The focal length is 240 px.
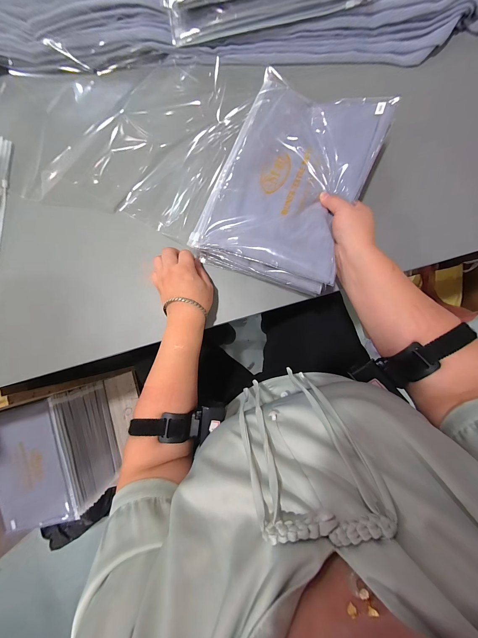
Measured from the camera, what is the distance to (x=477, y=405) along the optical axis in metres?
0.216

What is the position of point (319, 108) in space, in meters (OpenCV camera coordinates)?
(0.123, -0.324, 0.372)

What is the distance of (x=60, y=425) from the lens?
1.980ft

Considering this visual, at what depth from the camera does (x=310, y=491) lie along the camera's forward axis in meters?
0.188

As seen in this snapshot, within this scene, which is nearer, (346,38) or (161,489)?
(161,489)

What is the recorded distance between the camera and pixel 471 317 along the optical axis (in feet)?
2.443

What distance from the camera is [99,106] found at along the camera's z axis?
41.5 cm

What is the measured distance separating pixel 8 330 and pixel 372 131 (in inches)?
25.54

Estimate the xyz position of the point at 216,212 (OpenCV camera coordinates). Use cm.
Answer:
(-3.2, -15.6, 35.6)

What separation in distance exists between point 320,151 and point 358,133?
0.053m

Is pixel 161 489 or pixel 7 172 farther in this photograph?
pixel 7 172

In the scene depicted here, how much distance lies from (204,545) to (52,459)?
612mm

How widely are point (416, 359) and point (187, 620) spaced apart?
0.296 meters

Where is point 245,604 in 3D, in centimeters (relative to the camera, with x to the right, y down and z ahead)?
(0.4, 17.4, 14.8)

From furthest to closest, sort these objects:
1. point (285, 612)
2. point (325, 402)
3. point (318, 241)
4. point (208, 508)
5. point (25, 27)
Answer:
point (25, 27)
point (318, 241)
point (325, 402)
point (208, 508)
point (285, 612)

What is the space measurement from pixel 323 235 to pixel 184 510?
0.333 m

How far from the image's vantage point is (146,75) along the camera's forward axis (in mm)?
413

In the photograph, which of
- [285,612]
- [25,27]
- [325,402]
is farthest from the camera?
[25,27]

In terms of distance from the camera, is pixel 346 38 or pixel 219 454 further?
pixel 346 38

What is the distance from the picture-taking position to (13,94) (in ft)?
1.383

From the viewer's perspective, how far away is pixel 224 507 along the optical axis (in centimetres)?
20.2

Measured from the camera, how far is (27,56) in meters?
0.397

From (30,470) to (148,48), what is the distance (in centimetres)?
92.7
